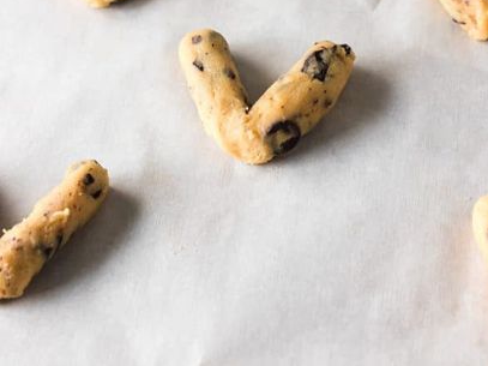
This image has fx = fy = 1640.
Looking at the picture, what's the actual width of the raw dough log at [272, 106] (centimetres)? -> about 5.2 cm
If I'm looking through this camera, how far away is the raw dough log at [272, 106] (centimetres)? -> about 58.1 cm
